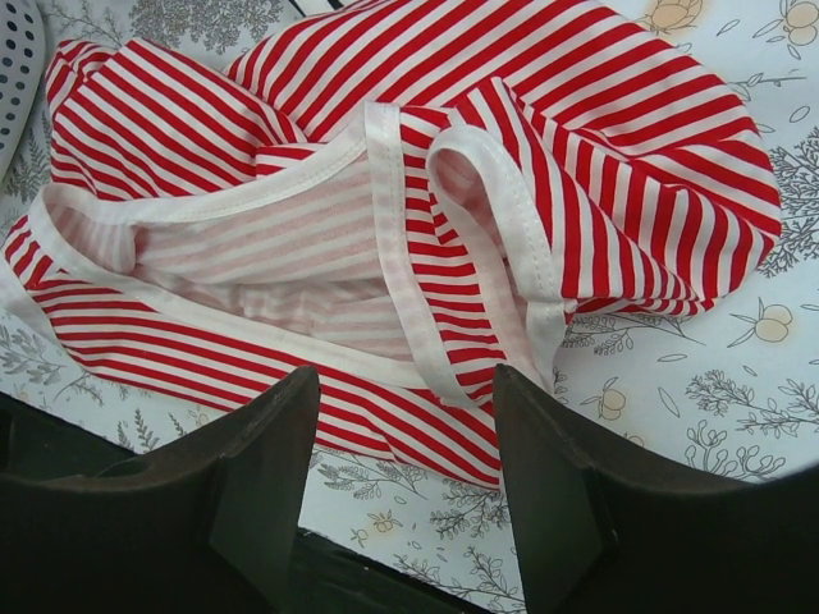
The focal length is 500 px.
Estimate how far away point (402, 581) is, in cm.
25.7
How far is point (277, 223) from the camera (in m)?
0.226
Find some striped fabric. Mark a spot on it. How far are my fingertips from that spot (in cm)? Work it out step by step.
Where the fingertips would meet: at (405, 377), depth ≈ 14.9 cm
Striped fabric: at (388, 204), depth ≈ 19.4 cm
Ahead = object depth - fingertip depth = 19.4 - 14.9 = 4.5 cm
Right of the fingertips ≈ -0.7 cm
Down from the fingertips ≈ -6.1 cm
Total distance = √(ahead² + right² + down²) = √(4.5² + (-0.7)² + (-6.1)²) = 7.6 cm
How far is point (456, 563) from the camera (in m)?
0.246
